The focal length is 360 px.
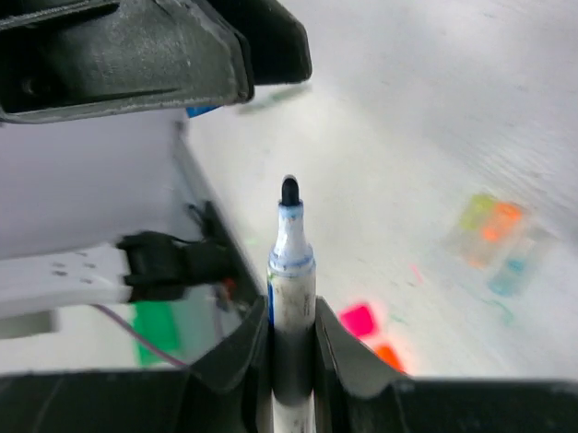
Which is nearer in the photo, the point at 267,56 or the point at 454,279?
the point at 267,56

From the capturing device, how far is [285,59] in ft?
0.28

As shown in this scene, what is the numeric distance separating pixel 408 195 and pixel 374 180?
3.4 centimetres

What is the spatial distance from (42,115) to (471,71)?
0.685ft

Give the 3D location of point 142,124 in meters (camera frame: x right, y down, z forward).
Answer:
(-0.263, -0.164, 0.656)

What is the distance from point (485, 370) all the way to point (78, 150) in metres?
0.67

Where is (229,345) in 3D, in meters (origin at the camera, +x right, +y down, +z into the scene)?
(-0.014, 0.031, 0.087)

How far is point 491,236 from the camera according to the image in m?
0.21

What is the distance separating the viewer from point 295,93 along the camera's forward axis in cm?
35.4

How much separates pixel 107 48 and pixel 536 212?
201mm

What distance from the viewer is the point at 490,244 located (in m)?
0.21

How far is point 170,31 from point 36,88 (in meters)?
0.06

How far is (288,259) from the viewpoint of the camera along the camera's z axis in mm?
97

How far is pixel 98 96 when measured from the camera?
100mm

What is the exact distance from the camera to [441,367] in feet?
0.81

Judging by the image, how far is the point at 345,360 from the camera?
76 millimetres

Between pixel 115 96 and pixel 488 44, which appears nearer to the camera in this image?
pixel 115 96

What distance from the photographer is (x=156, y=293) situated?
0.45 meters

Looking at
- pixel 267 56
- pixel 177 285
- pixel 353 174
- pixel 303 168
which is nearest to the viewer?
pixel 267 56

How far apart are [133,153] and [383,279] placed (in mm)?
572

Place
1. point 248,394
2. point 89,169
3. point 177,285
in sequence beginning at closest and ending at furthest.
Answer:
point 248,394, point 177,285, point 89,169

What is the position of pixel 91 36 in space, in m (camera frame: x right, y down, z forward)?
(-0.049, -0.045, 0.092)

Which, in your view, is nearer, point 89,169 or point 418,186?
point 418,186
